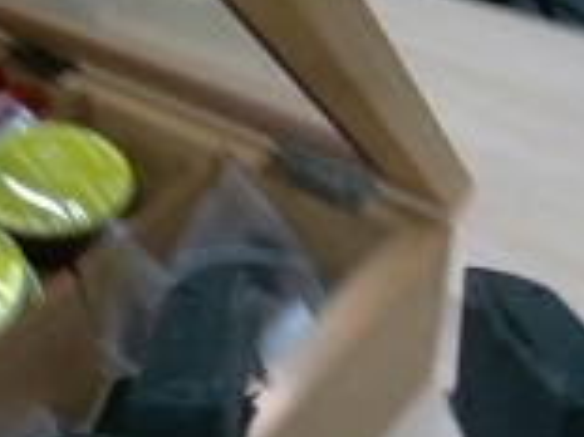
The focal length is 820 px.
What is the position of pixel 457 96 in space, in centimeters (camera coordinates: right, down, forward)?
(8.7, -6.4, 43.6)

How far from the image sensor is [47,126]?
0.952ft

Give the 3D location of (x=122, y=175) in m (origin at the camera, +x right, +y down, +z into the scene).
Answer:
(-0.057, -0.014, 0.278)

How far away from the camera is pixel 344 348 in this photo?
8.44 inches

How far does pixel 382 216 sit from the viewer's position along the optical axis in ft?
0.82

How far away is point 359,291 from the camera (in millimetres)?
226

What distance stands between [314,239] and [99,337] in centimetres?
7.5

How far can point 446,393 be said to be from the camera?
29.0 centimetres

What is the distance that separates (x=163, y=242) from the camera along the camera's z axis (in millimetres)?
257

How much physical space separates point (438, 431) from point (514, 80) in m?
0.23

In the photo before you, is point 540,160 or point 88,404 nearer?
point 88,404

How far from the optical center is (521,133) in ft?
1.34

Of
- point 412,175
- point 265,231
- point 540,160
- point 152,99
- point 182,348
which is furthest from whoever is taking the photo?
point 540,160

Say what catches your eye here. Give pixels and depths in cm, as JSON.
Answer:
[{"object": "box wall", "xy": [344, 374], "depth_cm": 22.2}]

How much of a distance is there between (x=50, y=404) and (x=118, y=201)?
0.227 feet

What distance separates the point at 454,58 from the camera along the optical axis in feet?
1.53

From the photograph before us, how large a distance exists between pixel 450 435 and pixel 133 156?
0.15 m

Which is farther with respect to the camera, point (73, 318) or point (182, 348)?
point (73, 318)
